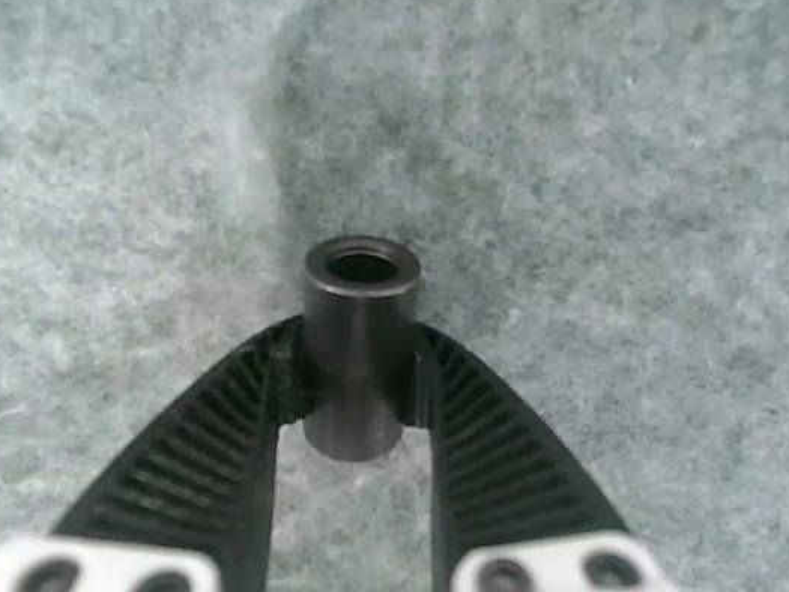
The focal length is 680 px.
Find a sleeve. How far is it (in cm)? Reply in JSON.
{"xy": [359, 301], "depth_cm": 10.3}
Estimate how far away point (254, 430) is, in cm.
10.0
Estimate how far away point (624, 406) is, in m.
0.135
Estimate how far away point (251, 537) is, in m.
0.085
